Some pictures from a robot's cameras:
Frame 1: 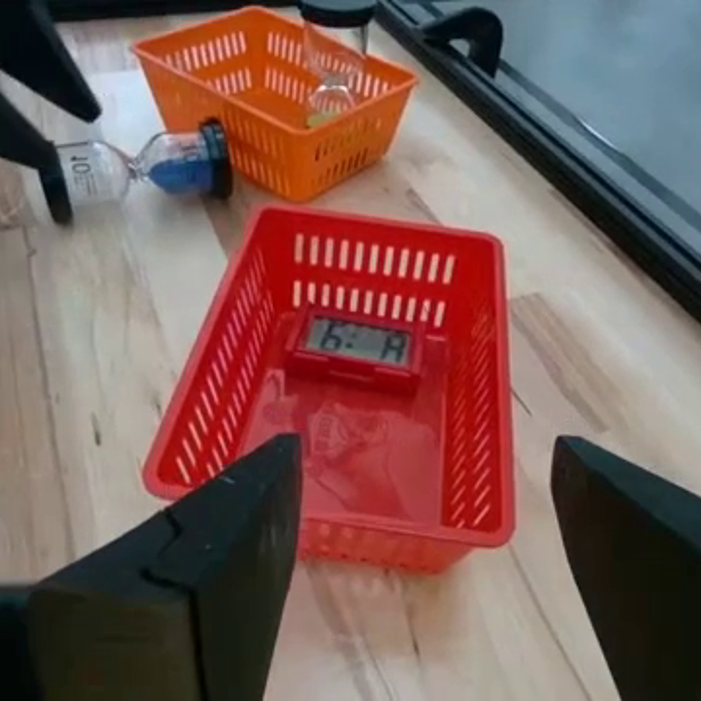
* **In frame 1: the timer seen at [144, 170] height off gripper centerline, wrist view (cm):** 2.6 up
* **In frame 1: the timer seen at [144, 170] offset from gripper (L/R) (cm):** 14.5 to the left
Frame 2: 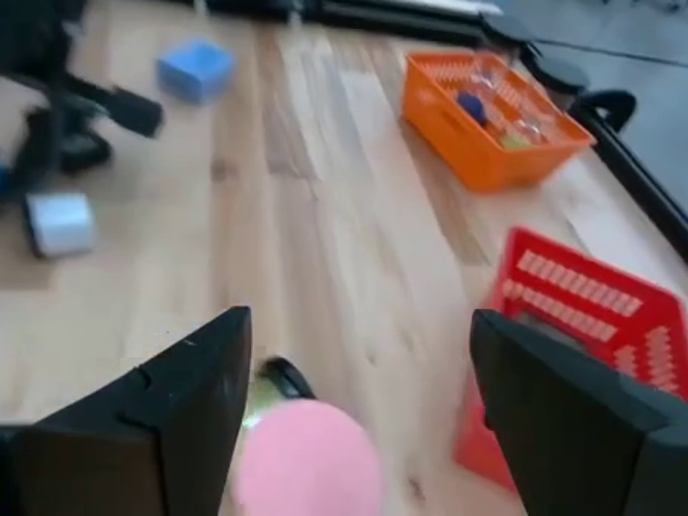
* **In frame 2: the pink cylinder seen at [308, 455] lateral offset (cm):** 1.3 to the left
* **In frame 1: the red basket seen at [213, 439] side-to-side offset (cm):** 6.9 to the left
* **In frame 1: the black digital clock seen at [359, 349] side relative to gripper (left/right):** left
